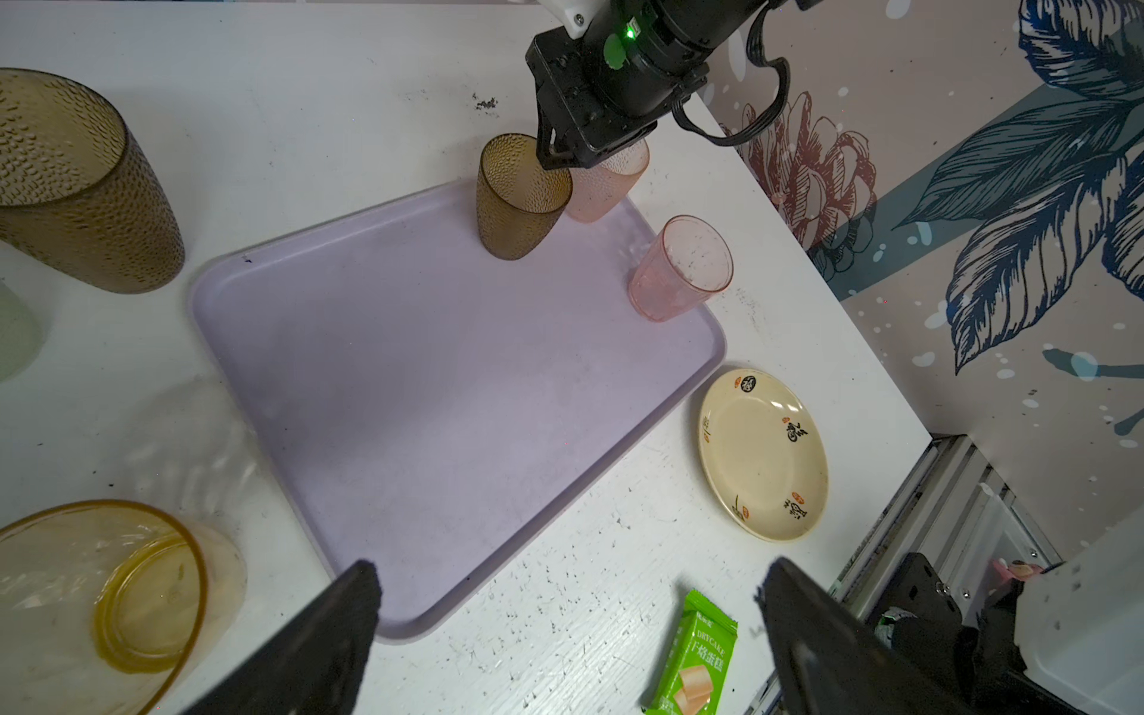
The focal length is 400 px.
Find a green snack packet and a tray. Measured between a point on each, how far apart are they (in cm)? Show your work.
Green snack packet: at (689, 689), depth ≈ 28.4 cm
Tray: at (447, 381), depth ≈ 31.2 cm
Difference across the image ≈ 26.9 cm
Depth difference = 31.2 − 28.4 = 2.8 cm
Straight-line distance = √(difference across the image² + depth difference²) = √(26.9² + 2.8²) = 27.0 cm
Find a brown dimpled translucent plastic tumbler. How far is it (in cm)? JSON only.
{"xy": [530, 195], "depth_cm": 36.5}
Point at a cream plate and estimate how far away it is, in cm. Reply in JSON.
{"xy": [760, 445], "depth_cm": 39.8}
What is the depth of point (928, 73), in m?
0.43
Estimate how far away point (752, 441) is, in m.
0.40
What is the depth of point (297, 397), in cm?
27.2
